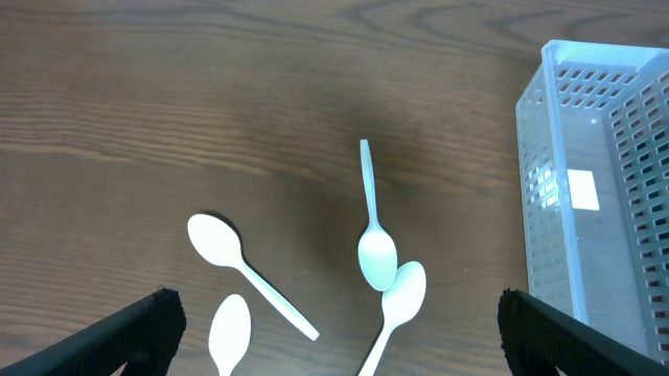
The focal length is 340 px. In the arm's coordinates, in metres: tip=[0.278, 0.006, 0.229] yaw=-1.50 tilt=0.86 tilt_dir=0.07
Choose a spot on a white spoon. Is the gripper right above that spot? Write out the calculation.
White spoon: pixel (377, 252)
Spot straight below the gripper: (335, 326)
Gap right in the image ~ 0.040 m
Gap up in the image ~ 0.067 m
Image right, in the arm's axes = (cos(yaw), sin(yaw)) = (cos(-1.50), sin(-1.50)) = (0.071, -0.997)
Image up, in the arm's axes = (-sin(yaw), cos(yaw)) = (0.997, 0.071)
Move = gap right * image right + gap up * image up = 0.040 * (0.071, -0.997) + 0.067 * (0.997, 0.071) = (0.070, -0.035) m
Goal = tip + move = (0.278, 0.006) + (0.070, -0.035) = (0.348, -0.029) m
Distance to move = sqrt(0.070**2 + (-0.035)**2) = 0.078 m
Lined up (within 0.02 m)? 0.078 >= 0.02, so no
